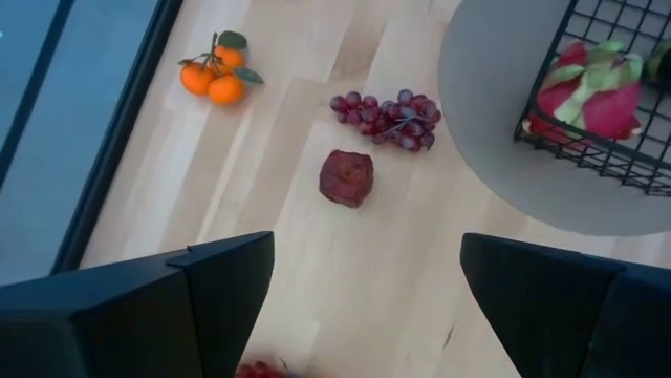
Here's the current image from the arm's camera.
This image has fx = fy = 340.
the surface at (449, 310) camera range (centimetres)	38.8
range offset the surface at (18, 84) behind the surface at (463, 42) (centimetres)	100.6
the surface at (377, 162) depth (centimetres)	42.0
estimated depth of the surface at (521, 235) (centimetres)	39.0
